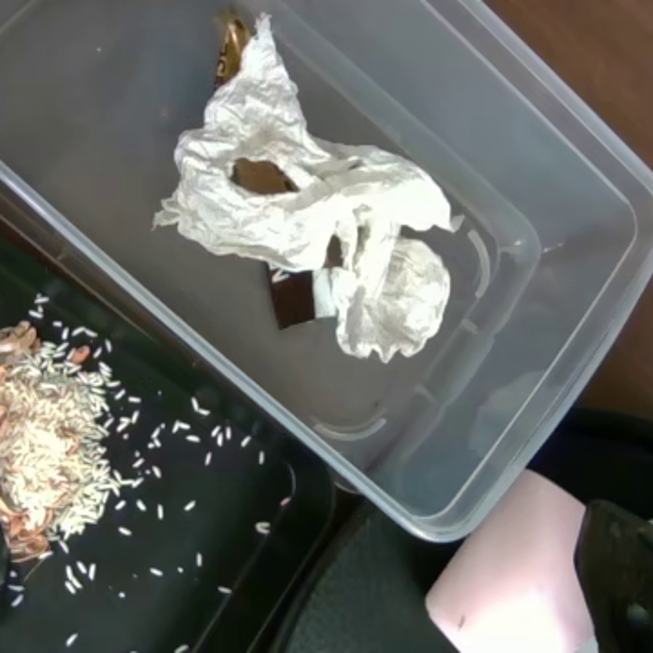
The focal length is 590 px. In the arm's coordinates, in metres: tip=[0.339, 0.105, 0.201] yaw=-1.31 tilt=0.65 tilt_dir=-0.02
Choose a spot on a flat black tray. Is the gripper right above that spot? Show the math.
Flat black tray: at (169, 490)
Where the gripper would land: (207, 458)
Gap right in the image ≈ -0.018 m
Gap up in the image ≈ -0.016 m
Image right, in the arm's axes = (cos(yaw), sin(yaw)) = (cos(-1.31), sin(-1.31)) = (0.258, -0.966)
Image up, in the arm's axes = (-sin(yaw), cos(yaw)) = (0.966, 0.258)
Move = gap right * image right + gap up * image up = -0.018 * (0.258, -0.966) + (-0.016) * (0.966, 0.258) = (-0.020, 0.013) m
New position = tip + move = (0.339, 0.105) + (-0.020, 0.013) = (0.319, 0.118) m
Distance to move = sqrt((-0.020)^2 + 0.013^2) = 0.024 m
Lined up (within 0.02 m)? 0.024 >= 0.02, so no
